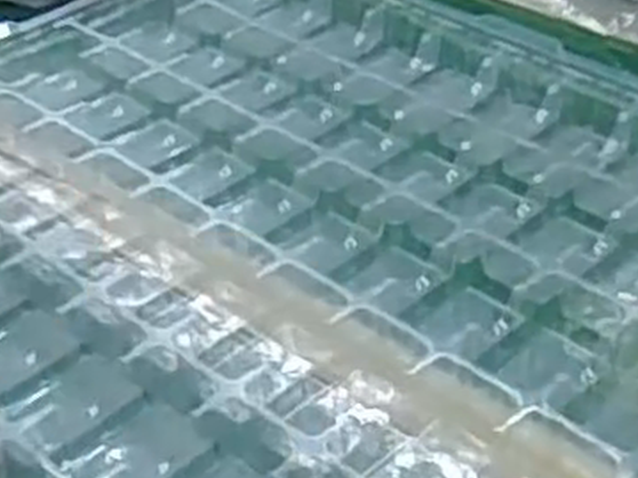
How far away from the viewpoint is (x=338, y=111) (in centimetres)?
63.4

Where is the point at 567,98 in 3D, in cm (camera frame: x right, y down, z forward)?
(13.5, -7.5, 62.3)

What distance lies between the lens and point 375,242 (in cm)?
54.6

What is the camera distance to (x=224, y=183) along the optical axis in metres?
0.582

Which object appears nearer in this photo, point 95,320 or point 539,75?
point 95,320

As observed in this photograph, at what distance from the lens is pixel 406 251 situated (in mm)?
544

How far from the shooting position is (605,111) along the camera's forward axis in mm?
612

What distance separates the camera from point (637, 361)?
47.0 centimetres

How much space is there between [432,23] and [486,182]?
131 mm

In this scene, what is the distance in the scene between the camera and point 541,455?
0.439 meters

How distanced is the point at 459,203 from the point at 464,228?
0.259 feet

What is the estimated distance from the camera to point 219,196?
1.910ft

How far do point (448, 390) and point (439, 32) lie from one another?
277 millimetres

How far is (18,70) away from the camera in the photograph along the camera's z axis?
26.56 inches

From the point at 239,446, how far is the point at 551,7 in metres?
0.424

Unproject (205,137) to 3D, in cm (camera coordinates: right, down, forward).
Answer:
(-6.2, -5.5, 63.1)

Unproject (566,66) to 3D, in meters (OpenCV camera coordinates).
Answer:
(0.132, -0.092, 0.619)

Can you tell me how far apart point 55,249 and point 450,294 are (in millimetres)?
180

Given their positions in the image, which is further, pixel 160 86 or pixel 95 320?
pixel 160 86

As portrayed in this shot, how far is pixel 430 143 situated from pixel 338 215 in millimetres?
78
